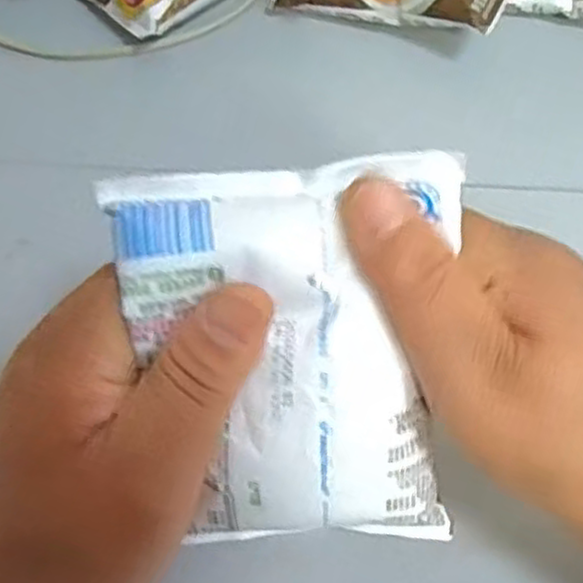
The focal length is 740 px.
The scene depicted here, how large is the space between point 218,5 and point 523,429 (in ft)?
1.08

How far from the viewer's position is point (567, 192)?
351mm

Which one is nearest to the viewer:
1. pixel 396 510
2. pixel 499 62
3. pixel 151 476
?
pixel 151 476

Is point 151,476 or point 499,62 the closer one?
point 151,476

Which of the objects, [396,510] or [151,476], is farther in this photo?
[396,510]

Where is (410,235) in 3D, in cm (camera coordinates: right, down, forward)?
(3.2, -1.4, 19.5)

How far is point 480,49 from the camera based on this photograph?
40.4 cm

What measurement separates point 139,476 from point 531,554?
0.14m

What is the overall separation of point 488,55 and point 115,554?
32.1 centimetres

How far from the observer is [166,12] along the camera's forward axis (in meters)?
0.42

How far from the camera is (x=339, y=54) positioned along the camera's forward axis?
17.02 inches

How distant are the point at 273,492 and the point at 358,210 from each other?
0.287 feet

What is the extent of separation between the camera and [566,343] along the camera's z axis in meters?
0.19

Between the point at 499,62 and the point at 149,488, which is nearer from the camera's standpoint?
the point at 149,488

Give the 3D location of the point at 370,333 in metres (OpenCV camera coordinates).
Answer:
(0.023, 0.012, 0.206)

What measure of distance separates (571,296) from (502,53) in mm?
244

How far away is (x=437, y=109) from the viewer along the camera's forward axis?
0.41m

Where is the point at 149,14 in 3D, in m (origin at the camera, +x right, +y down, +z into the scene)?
(-0.072, -0.143, 0.418)

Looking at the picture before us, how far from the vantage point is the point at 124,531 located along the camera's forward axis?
19.9cm

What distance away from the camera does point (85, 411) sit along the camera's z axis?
20.0 cm

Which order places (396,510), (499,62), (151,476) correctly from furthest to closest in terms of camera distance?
(499,62) → (396,510) → (151,476)

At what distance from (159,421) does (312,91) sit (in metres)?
0.30

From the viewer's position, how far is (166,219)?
0.20 metres
